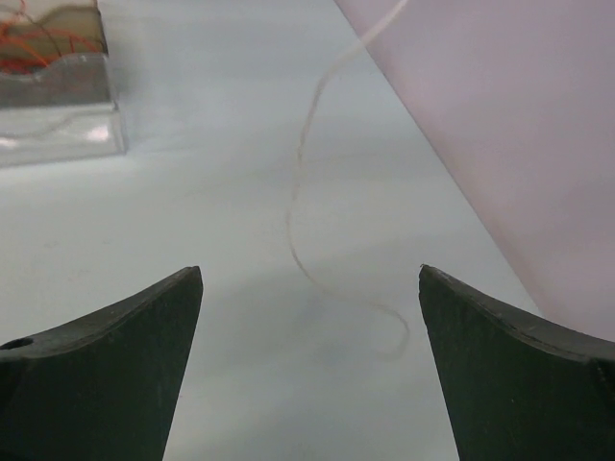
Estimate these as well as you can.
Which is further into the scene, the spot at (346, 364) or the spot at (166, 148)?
the spot at (166, 148)
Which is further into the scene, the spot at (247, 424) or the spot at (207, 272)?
the spot at (207, 272)
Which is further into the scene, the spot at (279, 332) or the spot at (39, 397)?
the spot at (279, 332)
